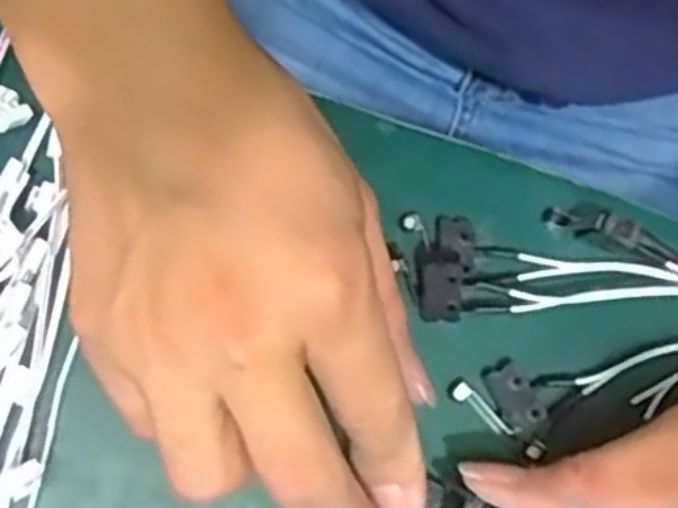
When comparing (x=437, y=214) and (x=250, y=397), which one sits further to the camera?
(x=437, y=214)

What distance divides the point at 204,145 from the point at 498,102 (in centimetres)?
30.9

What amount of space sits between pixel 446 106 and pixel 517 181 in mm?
222

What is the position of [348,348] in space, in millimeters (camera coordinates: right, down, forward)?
(2, 22, 216)

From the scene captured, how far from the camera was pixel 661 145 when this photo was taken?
1.640ft

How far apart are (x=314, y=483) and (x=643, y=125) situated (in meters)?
0.347

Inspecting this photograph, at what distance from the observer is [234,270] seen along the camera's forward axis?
0.672 feet

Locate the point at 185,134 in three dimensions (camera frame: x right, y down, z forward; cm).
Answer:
(-3.6, -2.8, 21.3)

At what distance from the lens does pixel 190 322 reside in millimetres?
206

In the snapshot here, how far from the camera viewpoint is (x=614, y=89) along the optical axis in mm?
449

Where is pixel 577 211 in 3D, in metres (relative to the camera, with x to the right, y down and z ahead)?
(0.068, -0.013, 0.281)

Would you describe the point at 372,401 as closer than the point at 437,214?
Yes

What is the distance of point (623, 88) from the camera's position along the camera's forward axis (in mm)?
448

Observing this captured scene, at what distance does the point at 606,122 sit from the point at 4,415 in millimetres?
361

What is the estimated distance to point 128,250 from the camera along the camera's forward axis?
0.215 metres

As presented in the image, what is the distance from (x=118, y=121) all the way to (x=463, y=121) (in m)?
0.309

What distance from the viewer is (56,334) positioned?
0.249 meters

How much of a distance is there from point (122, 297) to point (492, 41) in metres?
0.273

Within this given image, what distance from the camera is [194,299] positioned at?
20.6cm

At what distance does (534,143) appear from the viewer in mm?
504
